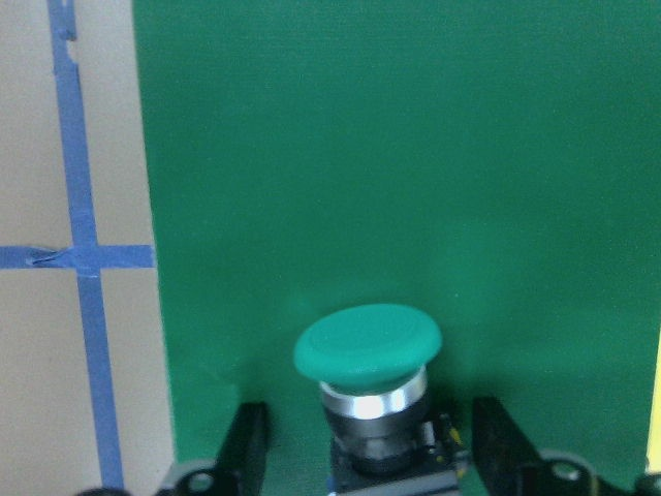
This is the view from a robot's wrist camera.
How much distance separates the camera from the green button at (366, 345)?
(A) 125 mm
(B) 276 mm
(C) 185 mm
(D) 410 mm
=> A
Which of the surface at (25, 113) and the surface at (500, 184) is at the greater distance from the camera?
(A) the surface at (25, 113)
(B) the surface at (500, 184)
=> A
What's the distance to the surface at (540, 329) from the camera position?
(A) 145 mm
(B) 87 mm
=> A
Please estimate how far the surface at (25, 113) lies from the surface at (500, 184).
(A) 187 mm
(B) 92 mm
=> A
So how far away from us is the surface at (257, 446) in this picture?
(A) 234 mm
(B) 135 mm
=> B
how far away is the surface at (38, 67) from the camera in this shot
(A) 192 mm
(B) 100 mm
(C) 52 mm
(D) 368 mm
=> A
